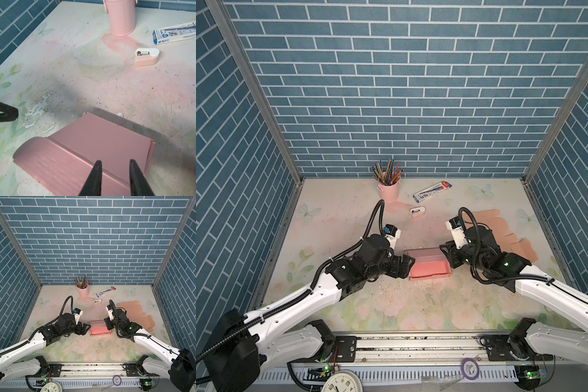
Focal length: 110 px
Q: Left or right of the claw is the lid located at (98, 144)?
A: Left.
Q: how far do the fingers have to go forward to get to the lid located at (98, 144)
A: Roughly 2.6 inches.
